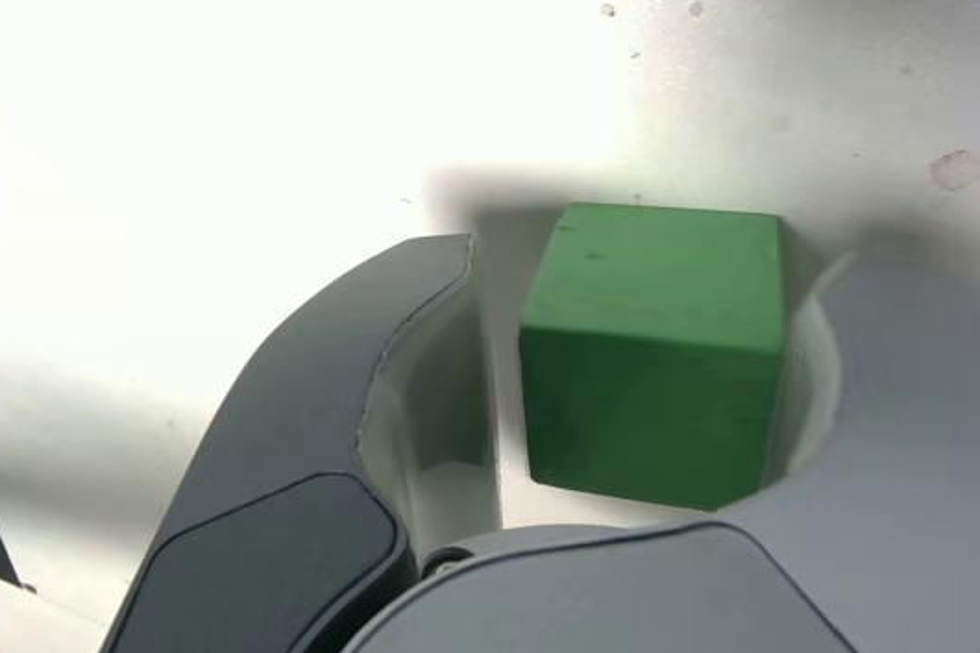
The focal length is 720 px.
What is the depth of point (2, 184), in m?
0.190
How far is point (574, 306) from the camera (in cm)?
11.4
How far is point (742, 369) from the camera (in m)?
0.104
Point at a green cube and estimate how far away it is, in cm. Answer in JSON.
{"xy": [651, 344], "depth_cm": 10.7}
